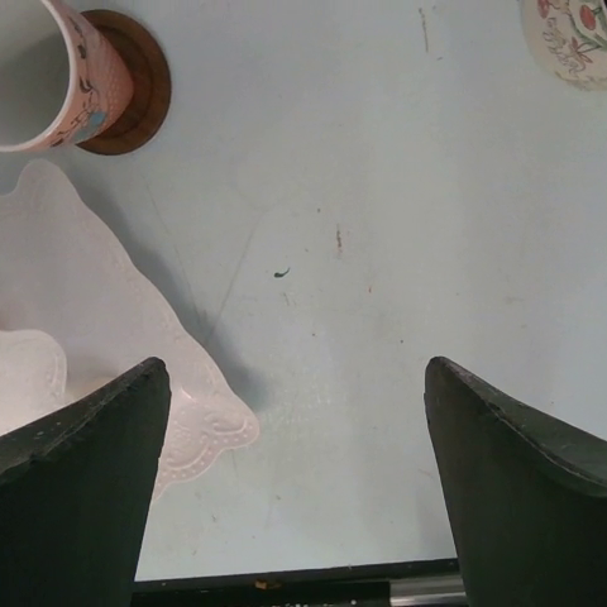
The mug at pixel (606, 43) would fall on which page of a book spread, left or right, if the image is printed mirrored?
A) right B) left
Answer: B)
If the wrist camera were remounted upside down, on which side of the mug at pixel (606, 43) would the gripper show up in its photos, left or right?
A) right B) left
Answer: A)
